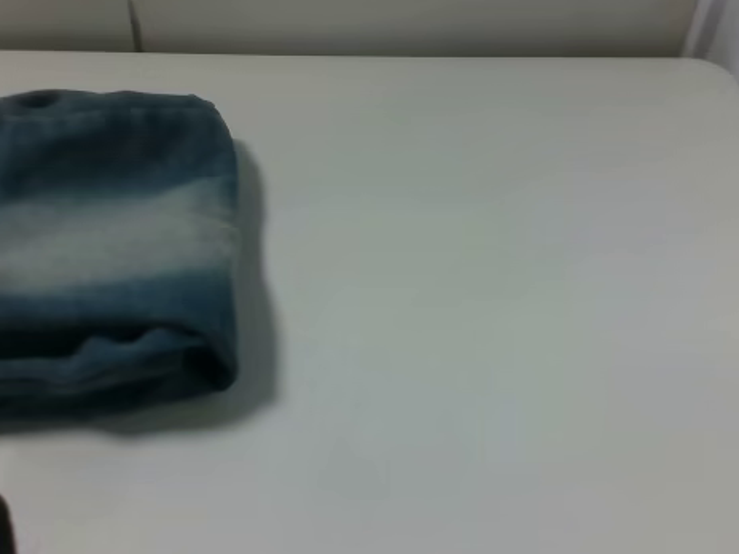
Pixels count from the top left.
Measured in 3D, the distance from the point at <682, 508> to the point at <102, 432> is 27cm.
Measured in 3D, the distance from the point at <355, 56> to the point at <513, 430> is 33cm.
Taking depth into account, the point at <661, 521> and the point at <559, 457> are 5cm apart.
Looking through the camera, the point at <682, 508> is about 44cm away.
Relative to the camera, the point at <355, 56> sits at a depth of 69cm.
